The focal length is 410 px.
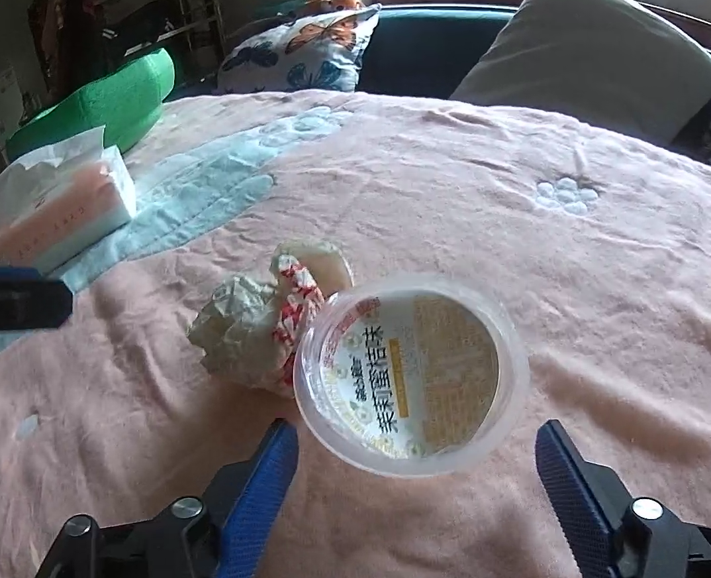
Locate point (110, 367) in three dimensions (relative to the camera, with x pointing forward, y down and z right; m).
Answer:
(0.188, 0.038, -0.133)

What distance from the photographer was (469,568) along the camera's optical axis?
9.5 cm

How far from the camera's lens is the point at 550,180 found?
0.236 m

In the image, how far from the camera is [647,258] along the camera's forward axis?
17.1 centimetres

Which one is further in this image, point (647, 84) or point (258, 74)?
point (258, 74)

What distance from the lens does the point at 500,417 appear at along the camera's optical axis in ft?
0.329

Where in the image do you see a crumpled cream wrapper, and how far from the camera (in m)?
[255, 330], 0.123 m

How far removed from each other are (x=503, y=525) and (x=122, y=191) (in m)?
0.357

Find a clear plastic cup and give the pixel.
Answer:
(412,374)

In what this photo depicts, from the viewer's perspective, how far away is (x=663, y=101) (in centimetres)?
62.7

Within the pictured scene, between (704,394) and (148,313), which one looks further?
(148,313)

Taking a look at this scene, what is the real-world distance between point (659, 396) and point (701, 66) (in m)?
0.916

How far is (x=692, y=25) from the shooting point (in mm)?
704

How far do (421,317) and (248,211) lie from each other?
7.10 inches

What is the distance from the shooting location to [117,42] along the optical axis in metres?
1.143

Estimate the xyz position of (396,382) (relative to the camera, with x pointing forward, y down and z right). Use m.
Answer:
(0.123, 0.029, 0.012)

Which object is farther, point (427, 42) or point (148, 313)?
point (427, 42)

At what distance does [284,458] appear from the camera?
107 millimetres

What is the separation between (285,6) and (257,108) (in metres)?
1.124
